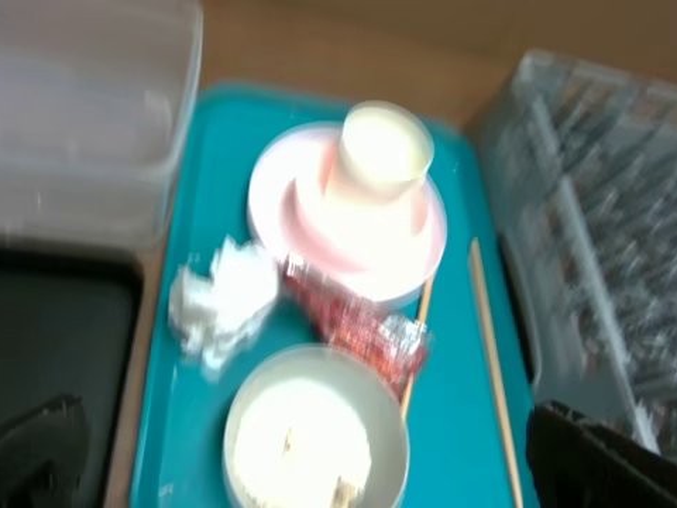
Operator: What's the range from the camera to the spot at (315,192)? In cm, please. Just the number.
Robot: 37.5
Operator: What's the range from the camera to the spot at (224,74)? In cm, please. Just the number.
Robot: 48.3
Operator: What's the range from the camera to the spot at (415,74)? In cm, please. Just the number.
Robot: 58.1
Operator: What's the range from the camera to the spot at (325,115)? In cm, please. Just the number.
Robot: 48.5
Operator: What's the range from the camera to the spot at (222,374)? In cm, please. Just the number.
Robot: 33.0
Operator: What's the range from the camera to the spot at (133,40)? In cm, please. Just the number.
Robot: 39.3
